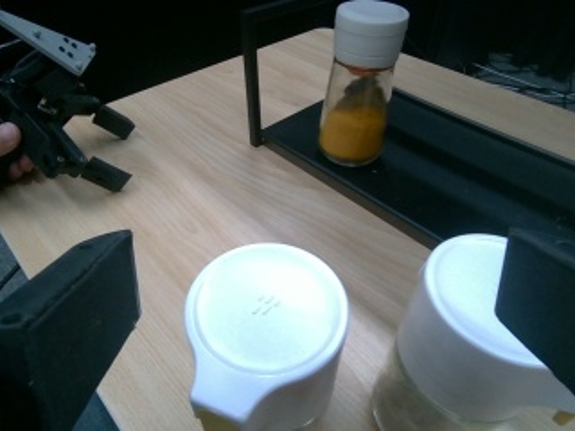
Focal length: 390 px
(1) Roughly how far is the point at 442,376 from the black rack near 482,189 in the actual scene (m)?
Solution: Estimated: 0.265 meters.
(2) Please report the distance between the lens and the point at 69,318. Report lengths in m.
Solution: The point at 69,318 sits about 0.062 meters away.
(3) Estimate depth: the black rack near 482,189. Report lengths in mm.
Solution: I'd say 368 millimeters.
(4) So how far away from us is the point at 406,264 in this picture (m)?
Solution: Close to 0.319 meters.
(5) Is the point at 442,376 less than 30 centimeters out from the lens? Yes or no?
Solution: Yes.
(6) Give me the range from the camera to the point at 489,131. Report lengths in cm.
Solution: I'd estimate 43.5 centimeters.
